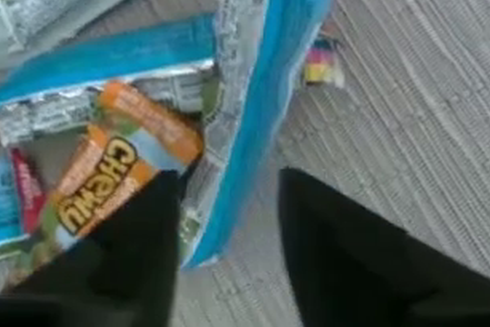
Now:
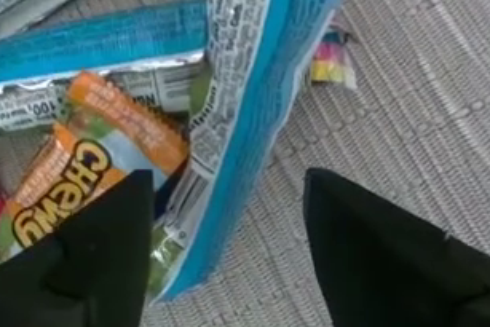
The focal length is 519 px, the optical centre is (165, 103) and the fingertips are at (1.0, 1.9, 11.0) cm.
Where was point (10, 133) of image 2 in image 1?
[50, 134]
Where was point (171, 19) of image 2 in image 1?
[185, 33]
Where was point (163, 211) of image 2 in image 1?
[184, 196]
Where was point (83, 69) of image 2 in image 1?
[112, 77]
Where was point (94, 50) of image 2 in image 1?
[121, 61]
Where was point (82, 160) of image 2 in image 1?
[113, 154]
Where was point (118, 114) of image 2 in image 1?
[142, 115]
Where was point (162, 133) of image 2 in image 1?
[180, 130]
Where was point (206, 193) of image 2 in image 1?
[218, 178]
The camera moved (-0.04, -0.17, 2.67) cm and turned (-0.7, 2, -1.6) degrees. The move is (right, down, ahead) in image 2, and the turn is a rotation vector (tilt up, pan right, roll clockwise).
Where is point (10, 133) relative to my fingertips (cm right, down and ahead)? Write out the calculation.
Match in image 1: (50, 134)
Lens distortion: small
Corrected for the turn = (50, 134) rotated by (0.7, -2, 1.6) degrees = (30, 124)
Shift in x = 30 − 10 = 20 px
Pixels from centre = 30 − 165 = -135 px
Depth = (focal length × move right − pixels from centre × move ahead) ÷ shift = (519 × (-0.04) − (-135) × 2.67) ÷ 20 = (-20.76 − (-360.45)) ÷ 20 = 339.69 ÷ 20 = 17.0 cm
Right of the camera = (x − centre x) × depth ÷ focal length = (10 − 165) × 17.0 ÷ 519 = -5.1 cm
Down from the camera = (y − centre y) × depth ÷ focal length = (133 − 103) × 17.0 ÷ 519 = 1.0 cm
Offset = (right, down, depth) − fingertips = (-5.1, 1.0, 17.0) − (1.0, 1.9, 11.0) = (-6.1, -0.9, 6.0) cm
Between the fingers? no
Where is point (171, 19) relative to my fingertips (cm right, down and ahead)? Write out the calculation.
Match in image 1: (185, 33)
Lens distortion: small
Corrected for the turn = (185, 33) rotated by (0.7, -2, 1.6) degrees = (169, 27)
Shift in y = 27 − 19 = 8 px, too small to triangulate
Depth by eye ≈ 15.7 cm
Right of the camera = (x − centre x) × depth ÷ focal length = (171 − 165) × 15.7 ÷ 519 = 0.2 cm
Down from the camera = (y − centre y) × depth ÷ focal length = (19 − 103) × 15.7 ÷ 519 = -2.5 cm
Offset = (right, down, depth) − fingertips = (0.2, -2.5, 15.7) − (1.0, 1.9, 11.0) = (-0.8, -4.4, 4.7) cm
Between the fingers? no
